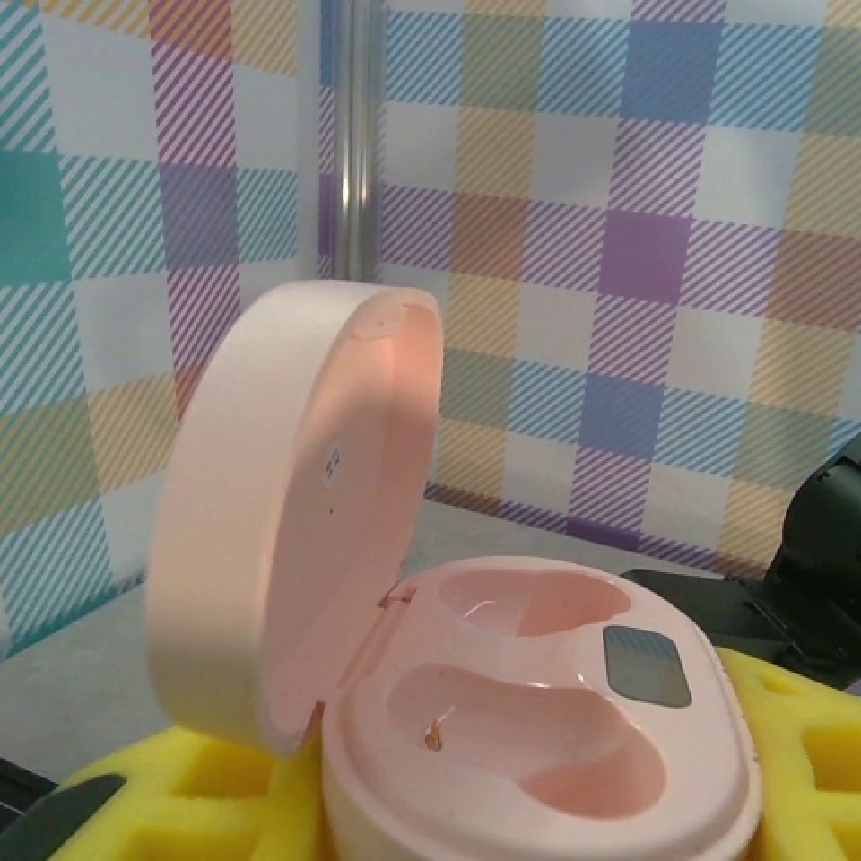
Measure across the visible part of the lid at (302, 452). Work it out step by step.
Real span ≈ 4.0 cm
Opposite edges: (227, 737), (347, 284)
Span in the image = √((347 − 227)² + (737 − 284)²) = 469 px
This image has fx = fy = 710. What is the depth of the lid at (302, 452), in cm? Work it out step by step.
Distance = focal length × real span ÷ span in the image = 710 × 4.0 ÷ 469 = 6.1 cm
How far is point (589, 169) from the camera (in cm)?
72.9
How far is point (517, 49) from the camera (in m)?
0.718
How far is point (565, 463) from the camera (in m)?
0.832
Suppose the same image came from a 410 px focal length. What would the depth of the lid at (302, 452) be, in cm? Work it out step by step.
Distance = focal length × real span ÷ span in the image = 410 × 4.0 ÷ 469 = 3.5 cm
